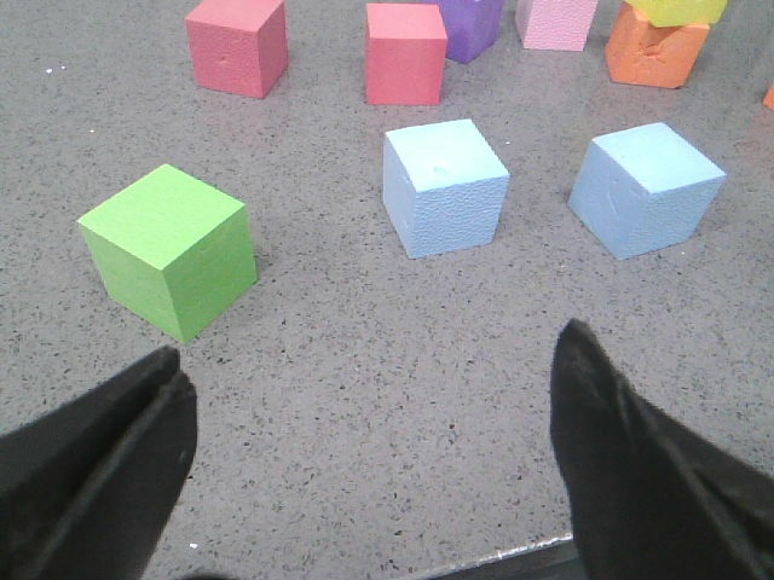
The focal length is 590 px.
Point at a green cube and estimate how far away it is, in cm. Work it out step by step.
Location: (171, 250)
Endpoints: (123, 190), (228, 306)
Span in the image = √((228 − 123)² + (306 − 190)²) = 156 px
Physical span ≈ 8.4 cm
Distance = focal length × physical span / span in the image = 590 × 8.4 / 156 = 31.8 cm
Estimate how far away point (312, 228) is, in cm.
39.9
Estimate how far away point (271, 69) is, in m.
0.505
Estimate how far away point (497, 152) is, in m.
0.470
